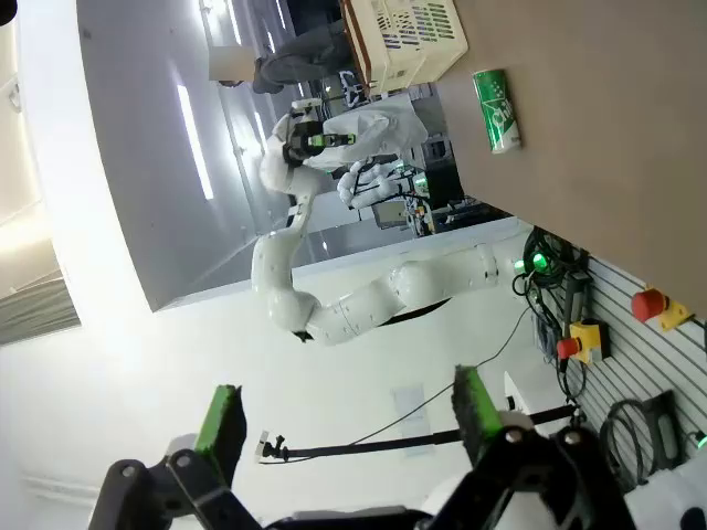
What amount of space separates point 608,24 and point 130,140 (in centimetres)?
247.1

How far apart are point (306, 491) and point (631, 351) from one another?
2.253m

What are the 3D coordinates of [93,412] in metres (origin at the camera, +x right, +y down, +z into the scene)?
(-1.856, 0.997, 2.278)

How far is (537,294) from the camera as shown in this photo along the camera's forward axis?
2.916 ft

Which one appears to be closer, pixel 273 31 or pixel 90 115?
pixel 90 115

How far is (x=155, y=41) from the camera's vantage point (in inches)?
92.93

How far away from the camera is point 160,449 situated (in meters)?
2.324

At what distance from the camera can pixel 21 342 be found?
7.135 ft

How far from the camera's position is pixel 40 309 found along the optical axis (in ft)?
7.825

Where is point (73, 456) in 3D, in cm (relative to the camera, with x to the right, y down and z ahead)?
(-231.2, 151.8, 243.8)

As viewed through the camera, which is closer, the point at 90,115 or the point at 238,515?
the point at 238,515

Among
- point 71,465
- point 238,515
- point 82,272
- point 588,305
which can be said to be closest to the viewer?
point 238,515

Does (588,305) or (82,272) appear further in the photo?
(82,272)

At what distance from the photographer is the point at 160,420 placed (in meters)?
2.241

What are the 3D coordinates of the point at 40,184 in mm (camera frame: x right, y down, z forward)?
(-1876, -522, 1807)

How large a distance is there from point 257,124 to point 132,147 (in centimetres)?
233.3

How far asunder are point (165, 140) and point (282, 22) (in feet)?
13.367

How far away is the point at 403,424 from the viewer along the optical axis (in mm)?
2094

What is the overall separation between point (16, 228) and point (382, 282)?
347.4 cm

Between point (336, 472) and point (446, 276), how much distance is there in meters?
1.764

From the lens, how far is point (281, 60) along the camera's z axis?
164.4cm

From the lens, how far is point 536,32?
39.7 cm

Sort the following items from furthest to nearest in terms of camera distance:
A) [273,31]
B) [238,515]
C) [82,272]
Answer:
[273,31], [82,272], [238,515]
